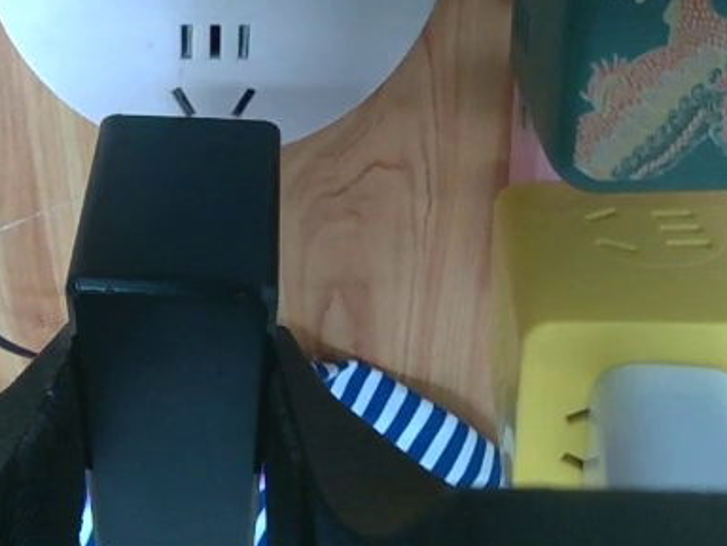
Question: what is distance of the surface at column 19, row 21 to the camera
a: 24 centimeters b: 16 centimeters
Answer: b: 16 centimeters

Question: More than 15 centimeters between the camera and the surface at column 296, row 378?
a: Yes b: No
Answer: b: No

Question: Find the distance between the surface at column 139, row 120 and the camera.
a: 13 centimeters b: 57 centimeters c: 27 centimeters d: 6 centimeters
Answer: a: 13 centimeters

Question: Tell me the distance from the camera to the surface at column 142, row 101.
a: 9 centimeters b: 18 centimeters
Answer: b: 18 centimeters

Question: Quick one: depth of the surface at column 445, row 319?
a: 27 centimeters b: 48 centimeters
Answer: a: 27 centimeters

